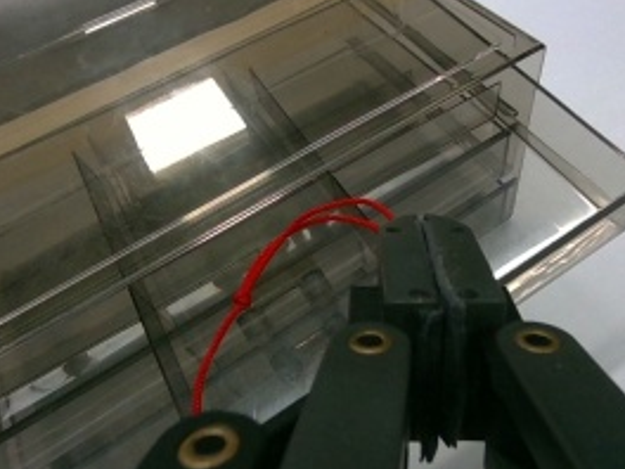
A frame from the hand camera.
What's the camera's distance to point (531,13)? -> 33.7 cm.
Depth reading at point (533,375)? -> 6.2 cm.
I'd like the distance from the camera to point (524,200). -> That's 25.4 cm.
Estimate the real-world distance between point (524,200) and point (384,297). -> My estimate is 20.0 cm.
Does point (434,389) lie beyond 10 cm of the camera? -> no
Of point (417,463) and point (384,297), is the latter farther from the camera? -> no
